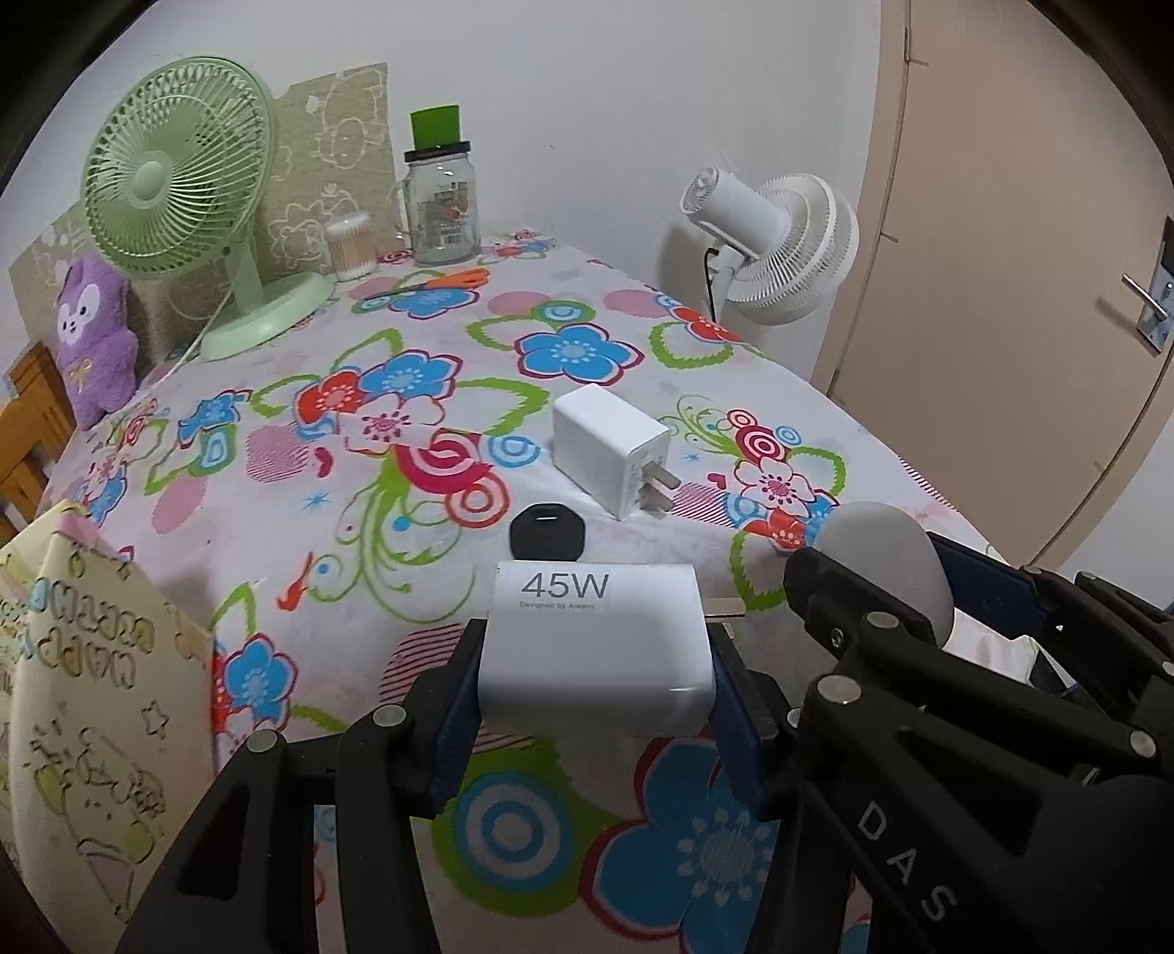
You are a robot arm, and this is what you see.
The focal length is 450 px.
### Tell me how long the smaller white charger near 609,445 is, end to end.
It comes to about 2.6 inches.

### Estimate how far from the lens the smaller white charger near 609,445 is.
That's 6.7 inches.

